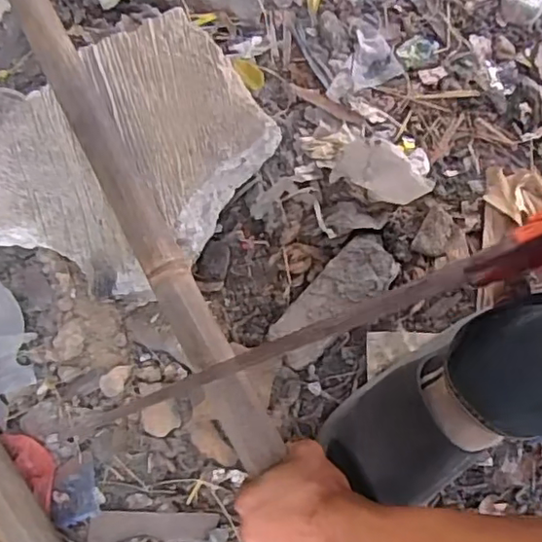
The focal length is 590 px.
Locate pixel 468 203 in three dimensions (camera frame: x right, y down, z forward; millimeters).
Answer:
(217, -74, 646)

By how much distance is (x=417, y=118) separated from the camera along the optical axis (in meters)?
0.693

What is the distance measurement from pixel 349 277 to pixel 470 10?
1.286 feet

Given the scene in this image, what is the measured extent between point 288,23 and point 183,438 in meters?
0.505

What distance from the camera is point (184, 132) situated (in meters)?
0.608

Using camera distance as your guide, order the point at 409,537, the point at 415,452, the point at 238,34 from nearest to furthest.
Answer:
the point at 409,537, the point at 415,452, the point at 238,34

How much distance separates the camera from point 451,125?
691 millimetres

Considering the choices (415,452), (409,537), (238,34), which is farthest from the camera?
(238,34)

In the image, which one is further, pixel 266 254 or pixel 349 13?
pixel 349 13

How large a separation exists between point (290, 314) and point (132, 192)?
19.6 centimetres

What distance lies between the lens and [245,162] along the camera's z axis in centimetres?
60.5

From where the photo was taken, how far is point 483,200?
64.5cm

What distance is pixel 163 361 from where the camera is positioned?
2.046 feet

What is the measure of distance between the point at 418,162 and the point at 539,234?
276 mm

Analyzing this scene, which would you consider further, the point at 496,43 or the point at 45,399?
the point at 496,43

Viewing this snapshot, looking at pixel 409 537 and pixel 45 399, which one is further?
pixel 45 399

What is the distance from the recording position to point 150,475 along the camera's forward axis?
59.3 centimetres

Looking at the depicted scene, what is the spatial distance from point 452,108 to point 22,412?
0.596m

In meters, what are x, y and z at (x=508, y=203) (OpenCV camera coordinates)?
(0.258, -0.073, 0.638)

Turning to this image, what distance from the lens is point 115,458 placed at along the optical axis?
603 millimetres

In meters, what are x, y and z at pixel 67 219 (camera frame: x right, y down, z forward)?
(-0.207, -0.052, 0.602)

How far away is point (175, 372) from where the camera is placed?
0.620 meters

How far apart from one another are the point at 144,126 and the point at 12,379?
0.996 feet
